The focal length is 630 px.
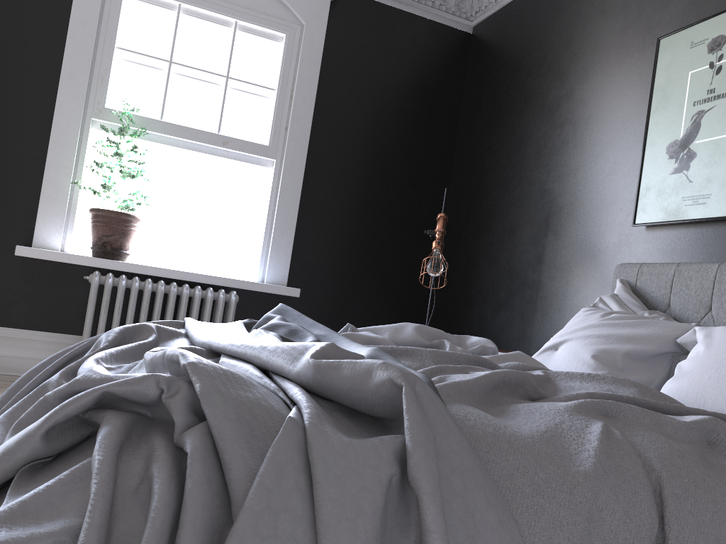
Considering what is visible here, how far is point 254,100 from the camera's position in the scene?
4968 mm

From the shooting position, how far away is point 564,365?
2.73m

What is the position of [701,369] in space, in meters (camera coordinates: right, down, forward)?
(1.15, 0.29, 2.14)

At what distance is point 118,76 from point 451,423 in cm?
440

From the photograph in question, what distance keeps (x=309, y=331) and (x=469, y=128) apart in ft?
12.6

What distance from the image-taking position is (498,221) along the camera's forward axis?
487 centimetres

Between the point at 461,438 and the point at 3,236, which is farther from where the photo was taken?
the point at 3,236

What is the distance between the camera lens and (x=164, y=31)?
471 centimetres

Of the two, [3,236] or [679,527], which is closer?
[679,527]

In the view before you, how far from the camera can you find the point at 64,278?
15.0 feet

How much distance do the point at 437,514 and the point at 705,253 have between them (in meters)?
2.76

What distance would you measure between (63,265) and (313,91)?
7.65ft

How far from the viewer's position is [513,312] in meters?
4.51

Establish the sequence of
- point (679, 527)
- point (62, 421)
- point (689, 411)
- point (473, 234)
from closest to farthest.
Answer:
1. point (62, 421)
2. point (679, 527)
3. point (689, 411)
4. point (473, 234)

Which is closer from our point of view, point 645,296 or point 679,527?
point 679,527

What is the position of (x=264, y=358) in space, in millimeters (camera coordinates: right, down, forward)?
(-198, 150, 1270)

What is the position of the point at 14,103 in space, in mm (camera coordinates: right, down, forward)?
(-2460, -1283, 4438)

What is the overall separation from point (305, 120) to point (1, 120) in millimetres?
2183

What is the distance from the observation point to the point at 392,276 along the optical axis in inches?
218

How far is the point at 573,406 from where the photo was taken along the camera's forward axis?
1500 mm

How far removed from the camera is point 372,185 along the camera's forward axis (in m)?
5.44

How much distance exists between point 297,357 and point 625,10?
371cm

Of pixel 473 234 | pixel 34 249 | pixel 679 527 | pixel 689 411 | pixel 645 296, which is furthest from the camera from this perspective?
pixel 473 234
